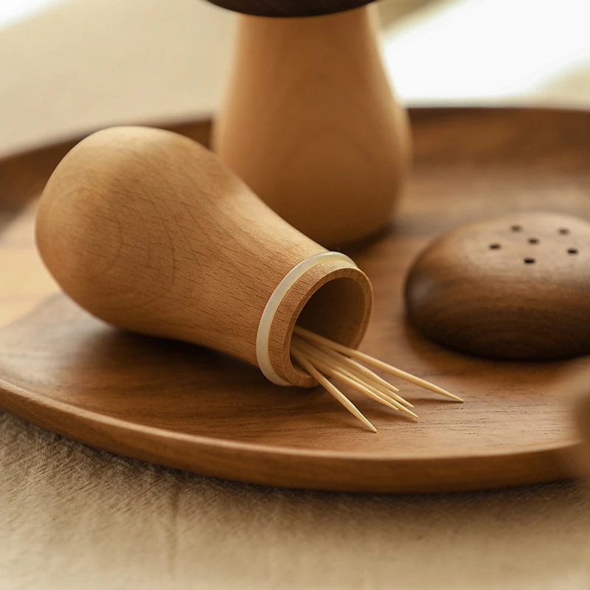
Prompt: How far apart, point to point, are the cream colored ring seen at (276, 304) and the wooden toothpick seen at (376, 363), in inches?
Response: 1.1

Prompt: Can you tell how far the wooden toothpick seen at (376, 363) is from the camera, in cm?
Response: 29.9

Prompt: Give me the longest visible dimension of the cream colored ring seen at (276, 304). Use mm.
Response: 27

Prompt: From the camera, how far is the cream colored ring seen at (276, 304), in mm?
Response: 287

